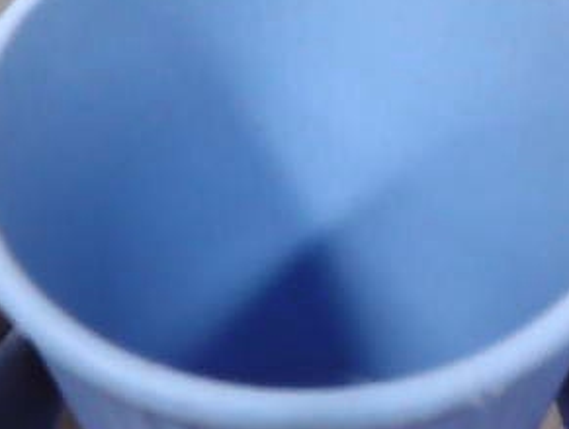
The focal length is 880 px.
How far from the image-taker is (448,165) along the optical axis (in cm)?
13.0

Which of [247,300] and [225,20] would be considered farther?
[247,300]

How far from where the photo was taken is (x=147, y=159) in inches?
4.98

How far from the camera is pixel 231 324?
16.1cm

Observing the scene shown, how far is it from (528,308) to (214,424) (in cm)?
6.5

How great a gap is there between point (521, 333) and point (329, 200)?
78 millimetres

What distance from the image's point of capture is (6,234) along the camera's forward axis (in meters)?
0.086

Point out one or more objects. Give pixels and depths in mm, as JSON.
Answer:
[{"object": "cup", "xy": [317, 232], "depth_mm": 153}]

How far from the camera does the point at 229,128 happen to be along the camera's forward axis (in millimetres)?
134

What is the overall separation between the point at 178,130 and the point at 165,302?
31mm

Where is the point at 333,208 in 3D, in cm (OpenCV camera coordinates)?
(0.8, -0.1, 14.9)

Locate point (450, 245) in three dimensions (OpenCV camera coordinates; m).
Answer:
(0.026, 0.005, 0.139)

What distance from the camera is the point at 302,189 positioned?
0.147 meters

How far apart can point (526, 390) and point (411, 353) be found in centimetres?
8.3

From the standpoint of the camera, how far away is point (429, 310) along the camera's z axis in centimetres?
15.0

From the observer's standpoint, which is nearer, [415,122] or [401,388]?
[401,388]

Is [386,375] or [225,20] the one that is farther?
[386,375]

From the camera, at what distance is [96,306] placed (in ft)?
0.401
